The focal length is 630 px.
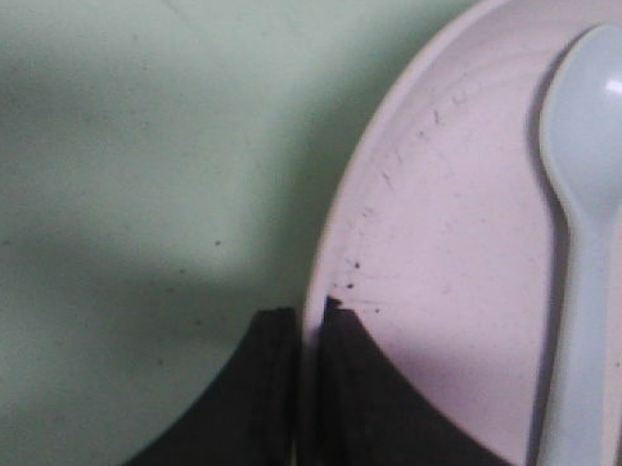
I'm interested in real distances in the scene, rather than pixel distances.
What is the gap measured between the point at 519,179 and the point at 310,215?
0.198ft

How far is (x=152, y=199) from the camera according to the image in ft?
0.431

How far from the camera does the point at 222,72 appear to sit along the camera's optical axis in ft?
0.473

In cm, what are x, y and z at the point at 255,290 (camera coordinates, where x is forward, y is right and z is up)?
(14.1, -1.2, -1.3)

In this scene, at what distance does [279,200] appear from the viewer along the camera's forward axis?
5.80 inches

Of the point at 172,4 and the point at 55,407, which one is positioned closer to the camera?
the point at 55,407

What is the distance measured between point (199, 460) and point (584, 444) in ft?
0.450

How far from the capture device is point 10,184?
118mm

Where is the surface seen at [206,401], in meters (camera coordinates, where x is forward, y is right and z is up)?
(0.083, -0.014, -0.022)

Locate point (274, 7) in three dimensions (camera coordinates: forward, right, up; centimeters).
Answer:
(15.4, -0.9, 5.6)

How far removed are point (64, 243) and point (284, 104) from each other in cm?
6.1

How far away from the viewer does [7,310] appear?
4.52 inches

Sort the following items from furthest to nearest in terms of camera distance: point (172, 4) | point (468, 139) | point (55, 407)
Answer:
point (468, 139) → point (172, 4) → point (55, 407)

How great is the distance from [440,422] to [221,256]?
7.2cm

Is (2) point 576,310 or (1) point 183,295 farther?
(2) point 576,310

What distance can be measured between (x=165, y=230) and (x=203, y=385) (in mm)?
33

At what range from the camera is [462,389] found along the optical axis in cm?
15.7

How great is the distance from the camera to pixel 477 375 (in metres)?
0.160

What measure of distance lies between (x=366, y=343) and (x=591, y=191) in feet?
0.341

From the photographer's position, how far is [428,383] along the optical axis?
15.2cm

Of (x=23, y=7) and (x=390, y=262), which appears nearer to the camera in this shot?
(x=23, y=7)

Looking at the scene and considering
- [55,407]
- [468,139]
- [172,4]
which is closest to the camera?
[55,407]

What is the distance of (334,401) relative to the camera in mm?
92
